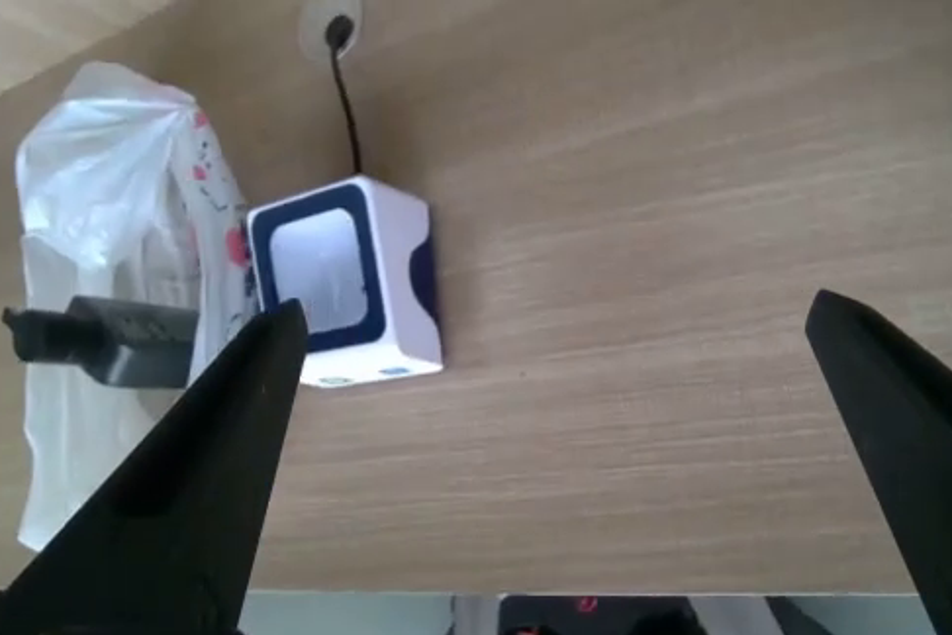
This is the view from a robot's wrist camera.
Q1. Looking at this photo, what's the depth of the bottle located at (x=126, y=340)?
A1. 0.394 meters

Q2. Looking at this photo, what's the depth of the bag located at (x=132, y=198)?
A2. 0.442 meters

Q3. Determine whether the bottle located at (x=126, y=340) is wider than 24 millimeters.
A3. yes

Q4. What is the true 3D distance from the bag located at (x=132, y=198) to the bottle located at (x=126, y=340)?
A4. 0.112 meters

